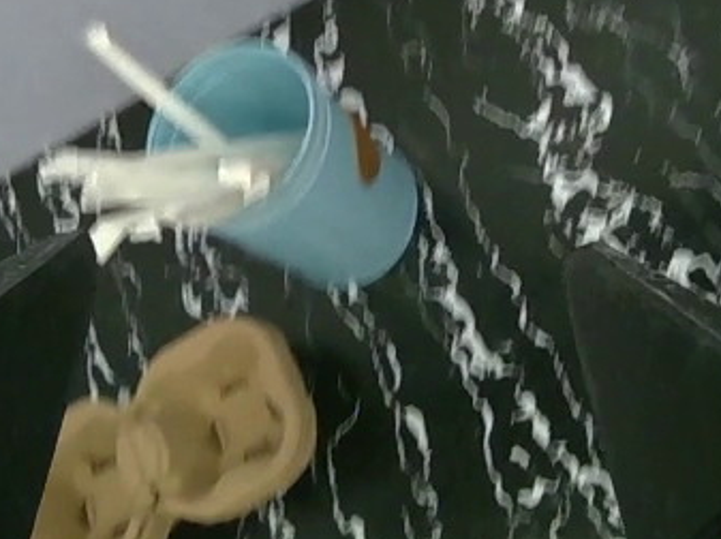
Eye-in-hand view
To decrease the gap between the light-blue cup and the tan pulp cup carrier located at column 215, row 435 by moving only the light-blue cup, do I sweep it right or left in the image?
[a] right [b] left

[b] left

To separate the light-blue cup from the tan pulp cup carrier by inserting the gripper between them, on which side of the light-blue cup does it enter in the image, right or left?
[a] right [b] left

[b] left

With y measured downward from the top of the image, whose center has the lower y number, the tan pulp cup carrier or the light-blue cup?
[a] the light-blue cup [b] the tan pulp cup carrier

[a] the light-blue cup

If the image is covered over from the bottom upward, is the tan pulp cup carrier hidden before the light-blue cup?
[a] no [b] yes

[b] yes

